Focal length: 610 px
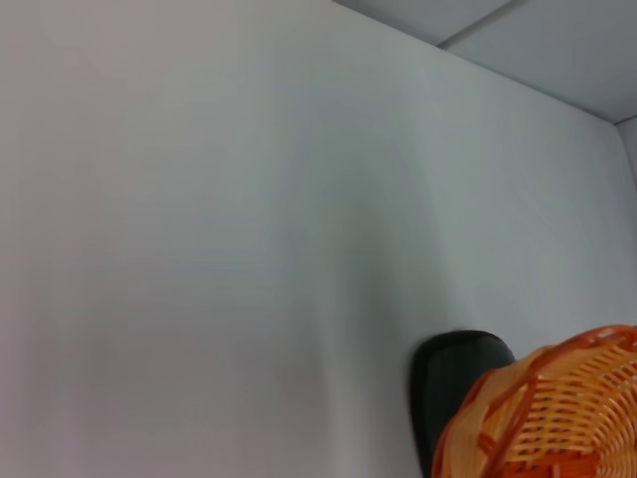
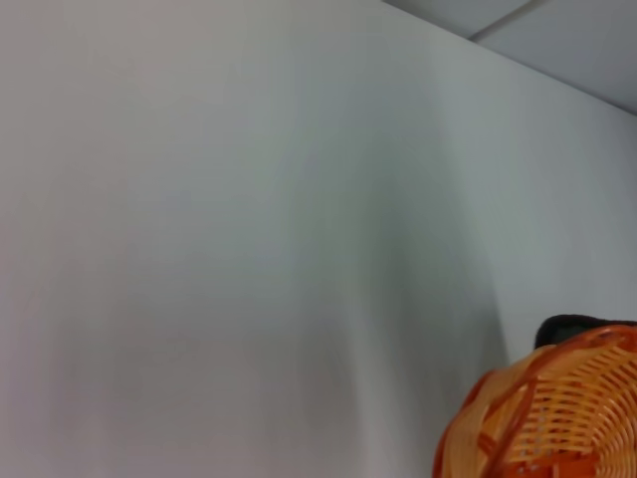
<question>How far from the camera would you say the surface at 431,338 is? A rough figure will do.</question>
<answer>37 centimetres</answer>
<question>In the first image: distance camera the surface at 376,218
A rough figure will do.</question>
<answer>37 centimetres</answer>
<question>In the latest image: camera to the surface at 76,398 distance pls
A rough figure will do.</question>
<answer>24 centimetres</answer>
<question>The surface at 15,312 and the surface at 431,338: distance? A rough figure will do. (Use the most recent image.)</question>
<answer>23 centimetres</answer>
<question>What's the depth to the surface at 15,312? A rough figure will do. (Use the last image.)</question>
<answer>24 centimetres</answer>
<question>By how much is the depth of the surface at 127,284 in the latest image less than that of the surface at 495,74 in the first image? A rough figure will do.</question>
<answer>22 centimetres</answer>
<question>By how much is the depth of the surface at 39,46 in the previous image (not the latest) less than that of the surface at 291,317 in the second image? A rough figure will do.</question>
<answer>5 centimetres</answer>
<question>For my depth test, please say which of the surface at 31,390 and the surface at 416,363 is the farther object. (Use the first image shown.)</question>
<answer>the surface at 416,363</answer>
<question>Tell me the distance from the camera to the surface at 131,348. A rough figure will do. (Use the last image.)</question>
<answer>26 centimetres</answer>
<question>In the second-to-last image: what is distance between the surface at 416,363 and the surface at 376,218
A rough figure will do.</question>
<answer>9 centimetres</answer>
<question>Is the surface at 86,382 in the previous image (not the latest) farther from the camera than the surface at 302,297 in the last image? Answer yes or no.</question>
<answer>no</answer>
